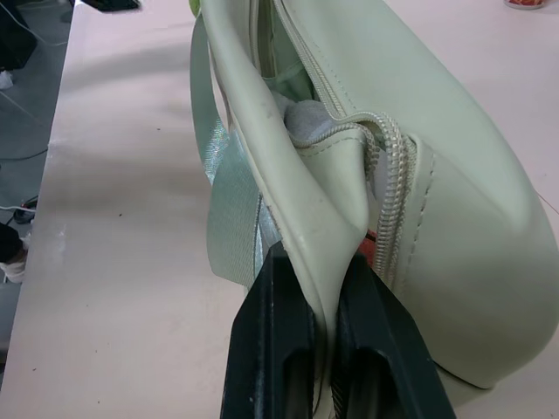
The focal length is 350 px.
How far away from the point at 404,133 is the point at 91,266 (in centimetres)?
24.1

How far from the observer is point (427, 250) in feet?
0.26

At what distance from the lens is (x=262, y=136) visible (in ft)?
0.26

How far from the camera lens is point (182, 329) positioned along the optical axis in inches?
8.35

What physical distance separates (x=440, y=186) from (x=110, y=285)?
0.23 metres

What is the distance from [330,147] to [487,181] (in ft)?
0.13

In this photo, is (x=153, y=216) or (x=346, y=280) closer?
(x=346, y=280)

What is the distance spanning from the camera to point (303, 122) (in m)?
0.10

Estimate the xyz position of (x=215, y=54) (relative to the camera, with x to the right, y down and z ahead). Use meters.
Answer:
(-0.018, -0.048, 0.105)

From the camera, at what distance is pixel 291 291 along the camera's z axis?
6.4 centimetres

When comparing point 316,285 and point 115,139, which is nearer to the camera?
point 316,285

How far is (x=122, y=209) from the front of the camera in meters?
0.28

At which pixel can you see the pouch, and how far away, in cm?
(437, 175), 7.6 cm

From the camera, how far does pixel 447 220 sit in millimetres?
79

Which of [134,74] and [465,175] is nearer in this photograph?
[465,175]

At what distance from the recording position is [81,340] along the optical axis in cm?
21.3

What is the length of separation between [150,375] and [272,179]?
176 millimetres

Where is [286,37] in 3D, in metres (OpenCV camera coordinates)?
(0.004, -0.065, 0.128)
